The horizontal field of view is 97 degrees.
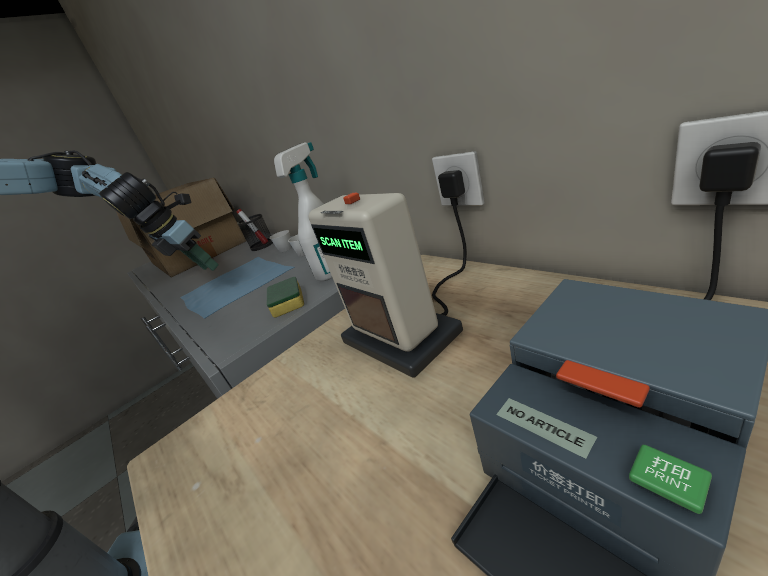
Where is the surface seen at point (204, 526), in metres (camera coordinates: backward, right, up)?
(-0.324, -0.170, -0.226)

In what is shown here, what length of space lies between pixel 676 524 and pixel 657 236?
34.6 centimetres

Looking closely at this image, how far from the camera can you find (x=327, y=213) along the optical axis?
0.379 metres

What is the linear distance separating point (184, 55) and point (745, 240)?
1362mm

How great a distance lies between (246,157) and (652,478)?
120.4cm

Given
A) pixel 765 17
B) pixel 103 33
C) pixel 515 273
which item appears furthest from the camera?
pixel 103 33

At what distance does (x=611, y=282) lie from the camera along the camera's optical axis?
46.2cm

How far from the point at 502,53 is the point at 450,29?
0.083m

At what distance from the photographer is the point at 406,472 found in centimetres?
31.2

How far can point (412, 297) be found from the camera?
403 millimetres

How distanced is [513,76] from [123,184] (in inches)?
27.81

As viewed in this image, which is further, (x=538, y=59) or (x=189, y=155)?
(x=189, y=155)

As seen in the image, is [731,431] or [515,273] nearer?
[731,431]

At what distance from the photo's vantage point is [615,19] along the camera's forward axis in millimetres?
336

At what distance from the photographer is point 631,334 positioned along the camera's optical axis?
0.250 meters

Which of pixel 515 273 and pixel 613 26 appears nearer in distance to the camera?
pixel 613 26

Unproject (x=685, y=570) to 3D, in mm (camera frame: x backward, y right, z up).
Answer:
(-181, 159, -149)

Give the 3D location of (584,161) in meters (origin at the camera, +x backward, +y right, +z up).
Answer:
(-0.419, 0.246, 0.155)

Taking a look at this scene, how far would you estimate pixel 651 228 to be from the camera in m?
0.405

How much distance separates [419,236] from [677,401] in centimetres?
53.9

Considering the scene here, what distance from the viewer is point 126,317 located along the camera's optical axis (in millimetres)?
2136

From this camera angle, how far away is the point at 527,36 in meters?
0.395

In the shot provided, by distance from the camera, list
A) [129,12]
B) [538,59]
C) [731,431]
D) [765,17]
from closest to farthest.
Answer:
[731,431]
[765,17]
[538,59]
[129,12]
